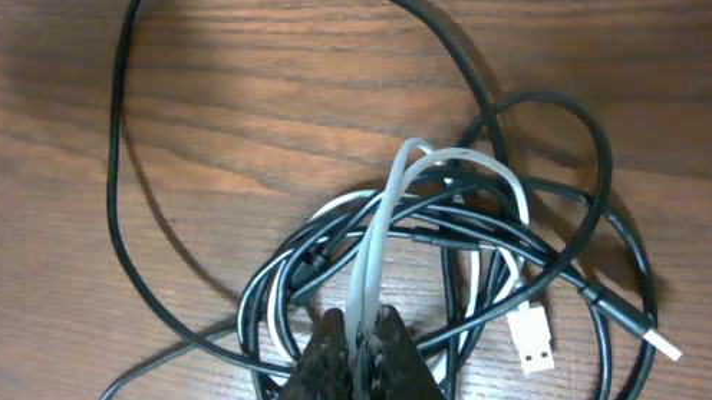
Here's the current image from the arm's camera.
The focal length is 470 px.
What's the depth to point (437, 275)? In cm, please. 20.0 cm
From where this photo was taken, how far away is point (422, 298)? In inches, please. 7.9 in
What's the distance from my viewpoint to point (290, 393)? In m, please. 0.065 m
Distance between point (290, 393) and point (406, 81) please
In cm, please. 16.5 cm
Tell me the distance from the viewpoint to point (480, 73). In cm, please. 19.7 cm
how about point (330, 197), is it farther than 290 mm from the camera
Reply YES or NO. NO
